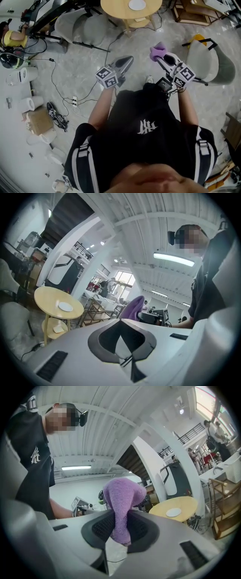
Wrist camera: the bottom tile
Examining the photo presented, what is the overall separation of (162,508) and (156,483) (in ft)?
3.248

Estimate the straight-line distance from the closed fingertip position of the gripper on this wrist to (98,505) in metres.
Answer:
3.236

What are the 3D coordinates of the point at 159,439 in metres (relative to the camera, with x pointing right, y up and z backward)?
(4.114, 4.316, -4.530)

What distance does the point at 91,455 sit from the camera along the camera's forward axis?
1.980m

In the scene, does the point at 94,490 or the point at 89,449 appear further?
the point at 94,490

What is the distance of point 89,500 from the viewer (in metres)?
2.746

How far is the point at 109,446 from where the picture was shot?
1.920m

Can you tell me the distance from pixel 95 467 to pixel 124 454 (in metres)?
1.597

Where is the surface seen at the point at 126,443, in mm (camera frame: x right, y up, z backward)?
(201, 1277, -1707)

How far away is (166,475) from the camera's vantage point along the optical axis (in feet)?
4.174

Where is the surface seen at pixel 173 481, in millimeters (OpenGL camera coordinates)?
(1340, -21, -1136)

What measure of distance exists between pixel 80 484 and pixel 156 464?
3.837 meters

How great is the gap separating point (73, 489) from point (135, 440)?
146.45 inches

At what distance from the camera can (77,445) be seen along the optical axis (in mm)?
1362

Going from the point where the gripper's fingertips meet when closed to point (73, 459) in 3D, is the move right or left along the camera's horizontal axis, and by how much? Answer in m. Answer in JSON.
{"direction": "left", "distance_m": 1.675}

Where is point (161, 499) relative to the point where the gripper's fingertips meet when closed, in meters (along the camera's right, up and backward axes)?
(1.092, -0.434, -1.162)

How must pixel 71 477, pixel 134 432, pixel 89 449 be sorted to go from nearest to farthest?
pixel 134 432, pixel 89 449, pixel 71 477

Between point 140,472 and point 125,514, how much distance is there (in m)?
3.342

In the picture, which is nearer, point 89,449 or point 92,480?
point 89,449

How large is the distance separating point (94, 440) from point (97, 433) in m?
0.258

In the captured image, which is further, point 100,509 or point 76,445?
point 100,509

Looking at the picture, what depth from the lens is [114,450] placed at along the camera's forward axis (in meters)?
2.181

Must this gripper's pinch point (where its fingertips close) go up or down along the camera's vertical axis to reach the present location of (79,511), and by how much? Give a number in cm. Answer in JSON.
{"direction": "down", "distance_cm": 7.2}

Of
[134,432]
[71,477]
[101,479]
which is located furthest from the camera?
[101,479]

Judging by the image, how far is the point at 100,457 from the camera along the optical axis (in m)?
2.192

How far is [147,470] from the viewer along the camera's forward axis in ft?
4.940

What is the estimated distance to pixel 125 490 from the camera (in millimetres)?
99
